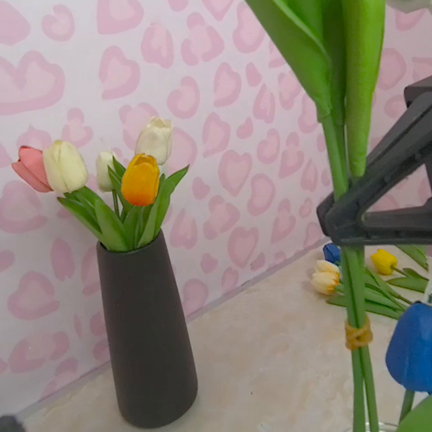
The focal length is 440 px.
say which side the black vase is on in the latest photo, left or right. Left
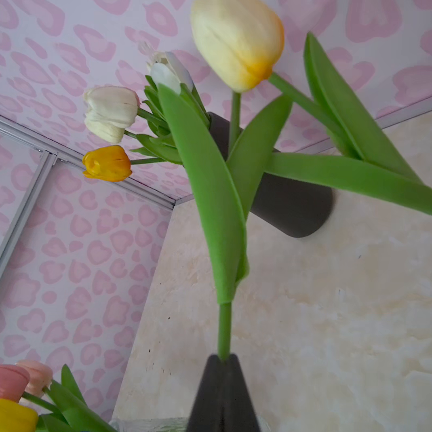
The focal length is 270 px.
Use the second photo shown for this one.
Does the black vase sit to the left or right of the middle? Right
